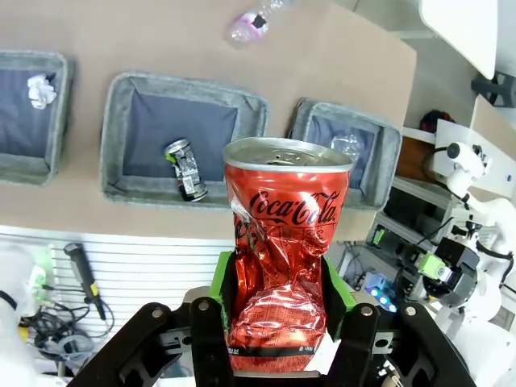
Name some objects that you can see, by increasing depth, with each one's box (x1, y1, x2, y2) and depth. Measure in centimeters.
- crumpled white paper: [27, 74, 57, 110]; 38.4 cm
- gray fabric bin: [0, 51, 73, 185]; 41.9 cm
- clear plastic bottle: [227, 0, 296, 48]; 46.7 cm
- gray fabric bin: [101, 73, 268, 209]; 49.7 cm
- crushed black can: [164, 139, 208, 202]; 53.3 cm
- black handheld tool: [64, 243, 106, 321]; 65.3 cm
- gray fabric bin: [289, 99, 402, 211]; 65.3 cm

